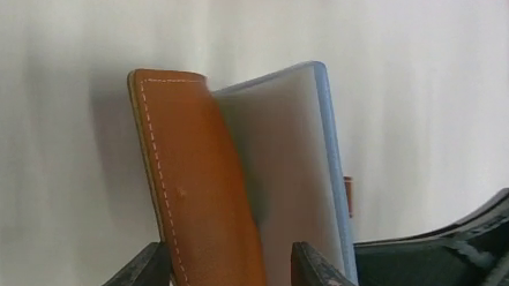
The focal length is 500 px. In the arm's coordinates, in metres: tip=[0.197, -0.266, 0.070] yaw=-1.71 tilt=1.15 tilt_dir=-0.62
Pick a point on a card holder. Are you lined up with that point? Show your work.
Card holder: pixel (196, 178)
Where the gripper would land if lowered straight down: (209, 253)
Error right in the picture ≈ -0.002 m
Error up in the picture ≈ 0.024 m
Picture right, in the arm's axes = (cos(yaw), sin(yaw)) = (cos(-1.71), sin(-1.71)) = (-0.139, -0.990)
Picture up, in the arm's axes = (-sin(yaw), cos(yaw)) = (0.990, -0.139)
Move = error right × picture right + error up × picture up = -0.002 × (-0.139, -0.990) + 0.024 × (0.990, -0.139) = (0.024, -0.001) m
Target = tip + move = (0.197, -0.266) + (0.024, -0.001) = (0.221, -0.267) m
Length of the move = √(0.024² + (-0.001)²) = 0.024 m
Lined up (within 0.02 m)? 0.024 ≥ 0.02, so no
